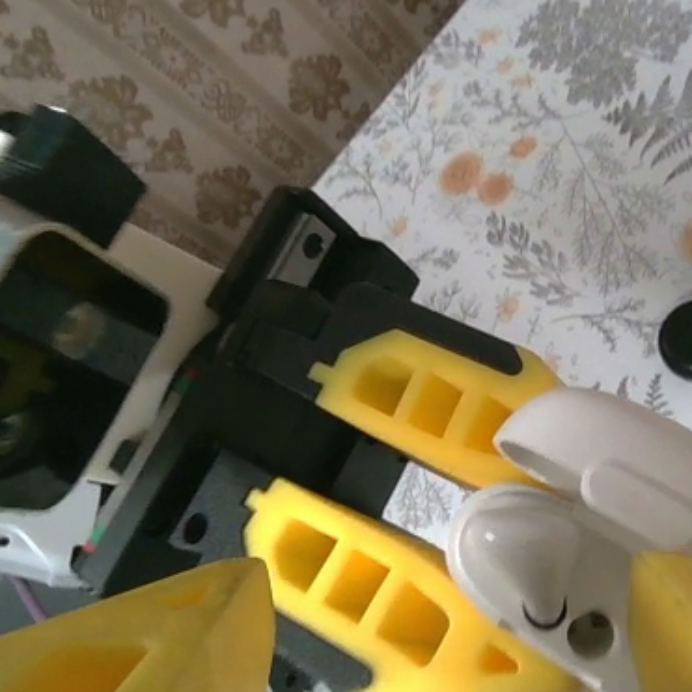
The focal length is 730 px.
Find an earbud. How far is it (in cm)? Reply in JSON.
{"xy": [517, 545], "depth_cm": 11.0}
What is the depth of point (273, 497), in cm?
13.1
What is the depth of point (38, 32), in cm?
56.4
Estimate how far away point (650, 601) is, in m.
0.09
